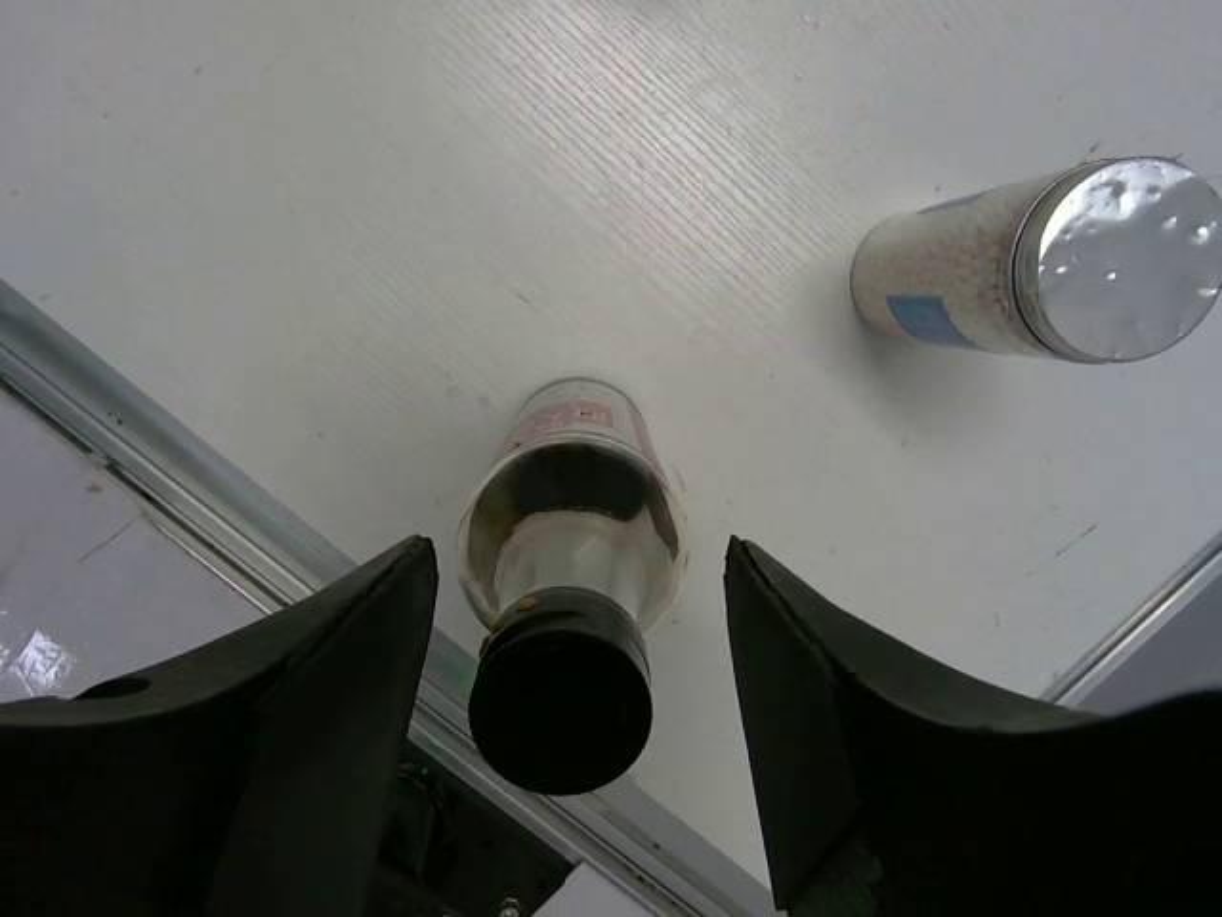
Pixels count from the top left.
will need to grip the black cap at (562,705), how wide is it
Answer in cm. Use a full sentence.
The span of the black cap at (562,705) from edge to edge is 2.9 centimetres.
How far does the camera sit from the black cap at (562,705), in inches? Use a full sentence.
Along the camera's viewing axis, the black cap at (562,705) is 4.9 inches out.
